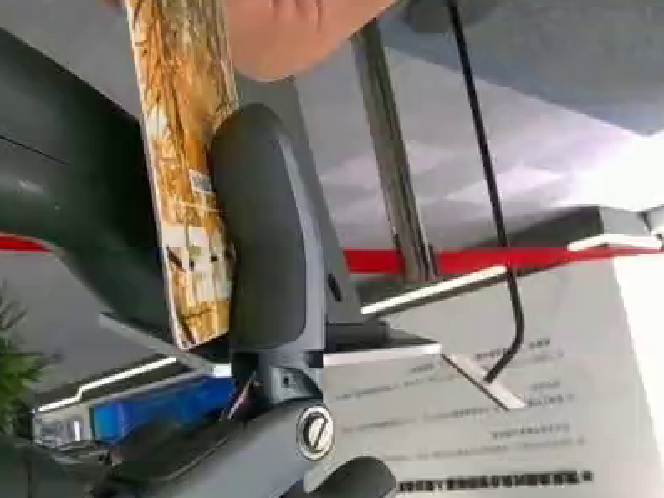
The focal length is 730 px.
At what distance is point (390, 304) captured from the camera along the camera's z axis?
646.5 centimetres

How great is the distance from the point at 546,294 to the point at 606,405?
34.62 inches

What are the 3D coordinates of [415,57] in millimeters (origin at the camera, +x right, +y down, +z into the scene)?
(275, -653, 2598)

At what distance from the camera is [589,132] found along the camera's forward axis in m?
3.78

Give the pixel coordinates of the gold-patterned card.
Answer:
(178, 119)

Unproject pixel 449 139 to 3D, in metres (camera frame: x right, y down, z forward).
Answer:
(0.519, -0.494, 3.448)

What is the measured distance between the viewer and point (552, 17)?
2.55 m

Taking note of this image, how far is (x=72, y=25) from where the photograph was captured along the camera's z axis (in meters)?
1.94

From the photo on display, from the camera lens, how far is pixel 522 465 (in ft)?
18.19

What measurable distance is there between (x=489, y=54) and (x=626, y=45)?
1.847 ft

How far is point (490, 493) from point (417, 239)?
482.1 centimetres

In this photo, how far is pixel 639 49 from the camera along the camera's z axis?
293.9 cm

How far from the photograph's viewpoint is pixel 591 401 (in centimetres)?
523.4

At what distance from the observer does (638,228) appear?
5.72 meters
